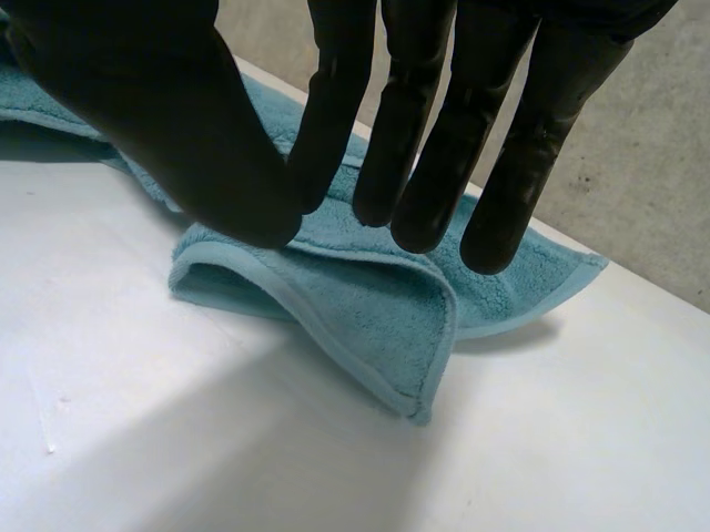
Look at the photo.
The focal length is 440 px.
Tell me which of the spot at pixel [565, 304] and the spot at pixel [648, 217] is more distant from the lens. The spot at pixel [648, 217]
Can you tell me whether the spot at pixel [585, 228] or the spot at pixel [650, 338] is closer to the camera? The spot at pixel [650, 338]
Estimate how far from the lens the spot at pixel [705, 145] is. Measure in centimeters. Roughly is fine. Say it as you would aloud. Fifty-one centimetres
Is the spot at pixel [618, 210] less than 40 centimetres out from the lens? Nope
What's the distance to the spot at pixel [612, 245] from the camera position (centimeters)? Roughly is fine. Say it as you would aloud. Fifty-eight centimetres
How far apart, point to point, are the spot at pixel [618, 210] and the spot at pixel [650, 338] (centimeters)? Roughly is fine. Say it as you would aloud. Twenty centimetres
